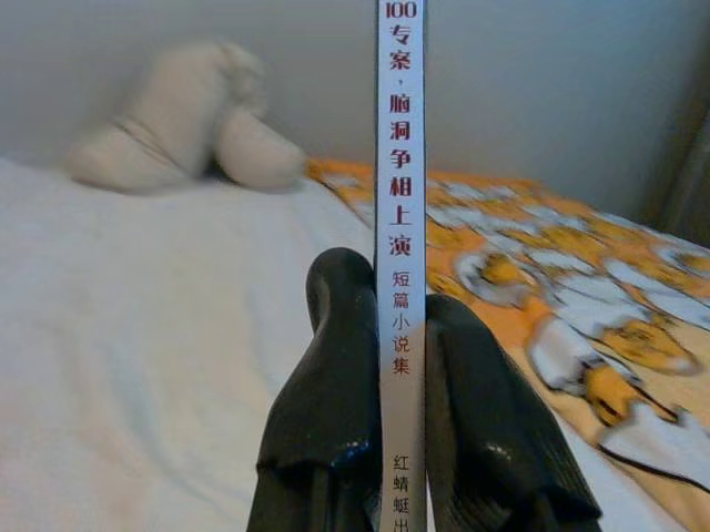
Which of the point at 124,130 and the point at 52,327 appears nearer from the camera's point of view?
the point at 52,327

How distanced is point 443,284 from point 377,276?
59.9cm

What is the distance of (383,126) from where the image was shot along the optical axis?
8.6cm

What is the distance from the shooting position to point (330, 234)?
31.70 inches

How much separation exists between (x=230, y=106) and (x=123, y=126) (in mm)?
214

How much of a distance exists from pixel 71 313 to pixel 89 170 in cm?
48.9

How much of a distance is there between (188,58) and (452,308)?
999 mm

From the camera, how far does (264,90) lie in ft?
3.246

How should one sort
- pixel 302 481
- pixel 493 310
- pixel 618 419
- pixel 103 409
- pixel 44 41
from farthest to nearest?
pixel 44 41, pixel 493 310, pixel 618 419, pixel 103 409, pixel 302 481

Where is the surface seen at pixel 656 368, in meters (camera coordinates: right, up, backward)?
(0.353, -0.119, -0.535)

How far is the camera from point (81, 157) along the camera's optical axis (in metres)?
0.864

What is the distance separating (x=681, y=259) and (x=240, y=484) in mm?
988

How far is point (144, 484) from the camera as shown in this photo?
1.013 feet

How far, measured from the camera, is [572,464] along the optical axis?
0.208 feet

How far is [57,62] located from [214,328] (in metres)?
0.791

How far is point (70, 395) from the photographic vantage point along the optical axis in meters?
0.375

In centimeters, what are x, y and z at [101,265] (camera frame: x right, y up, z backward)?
(-33.5, 0.4, -59.0)

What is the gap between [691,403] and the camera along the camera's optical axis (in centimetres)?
47.3

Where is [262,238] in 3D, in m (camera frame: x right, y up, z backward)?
(-0.157, 0.048, -0.743)

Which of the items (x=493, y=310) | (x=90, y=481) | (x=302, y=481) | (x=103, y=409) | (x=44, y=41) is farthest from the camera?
(x=44, y=41)

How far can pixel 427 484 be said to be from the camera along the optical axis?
3.28 inches

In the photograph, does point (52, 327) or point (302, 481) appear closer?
point (302, 481)

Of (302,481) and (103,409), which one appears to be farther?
(103,409)
